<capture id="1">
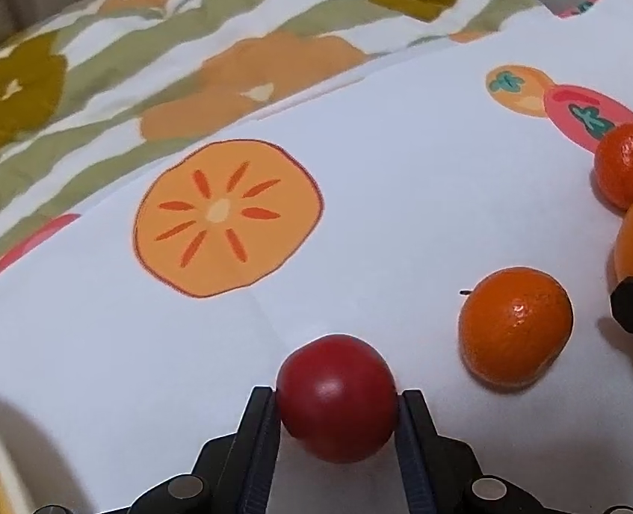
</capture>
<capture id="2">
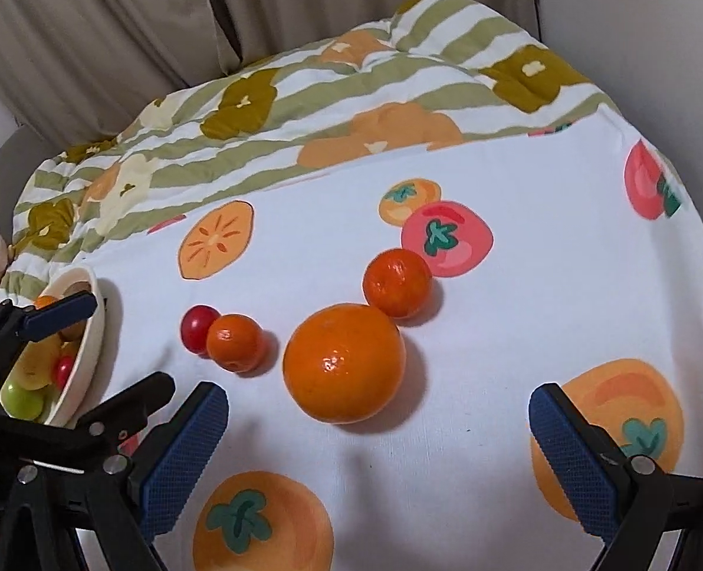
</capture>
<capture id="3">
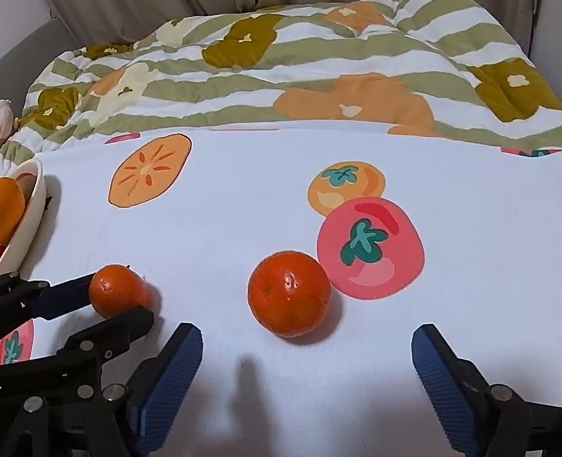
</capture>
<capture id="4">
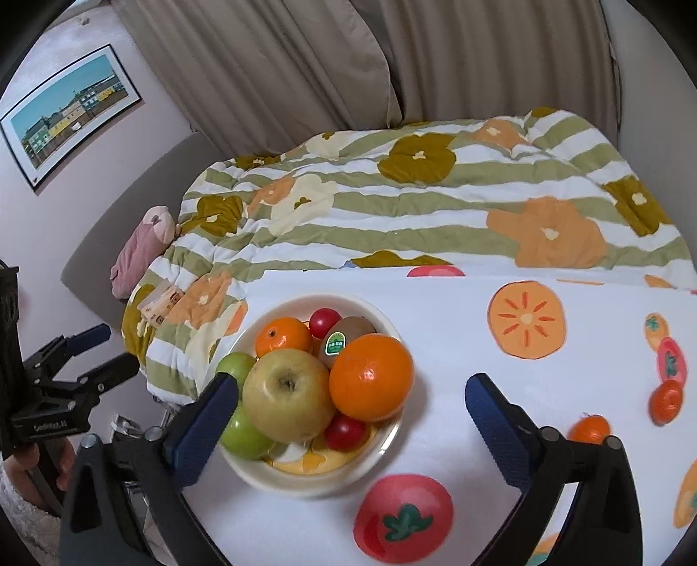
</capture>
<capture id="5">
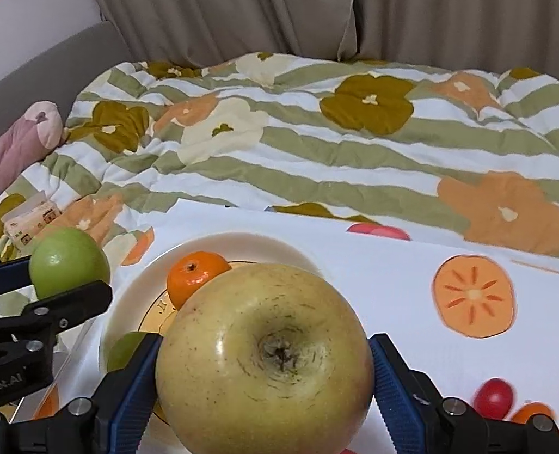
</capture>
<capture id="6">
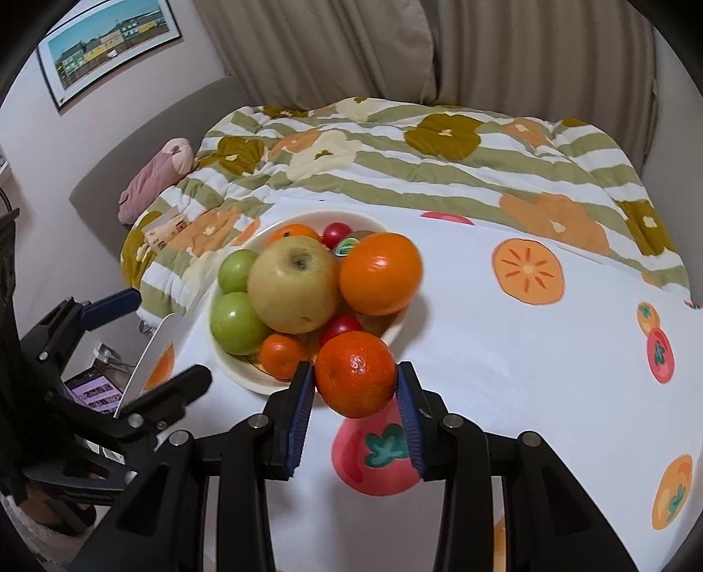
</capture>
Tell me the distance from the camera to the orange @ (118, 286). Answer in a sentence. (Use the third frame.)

Along the camera's viewing axis, the orange @ (118, 286) is 15.1 centimetres out.

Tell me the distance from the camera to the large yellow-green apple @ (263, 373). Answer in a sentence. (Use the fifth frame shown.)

The camera is separated from the large yellow-green apple @ (263, 373) by 7.4 centimetres.

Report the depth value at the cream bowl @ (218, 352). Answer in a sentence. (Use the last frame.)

The depth at the cream bowl @ (218, 352) is 21.0 centimetres.

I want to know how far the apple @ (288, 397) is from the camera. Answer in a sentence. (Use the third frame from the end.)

The apple @ (288, 397) is at a depth of 16.2 centimetres.

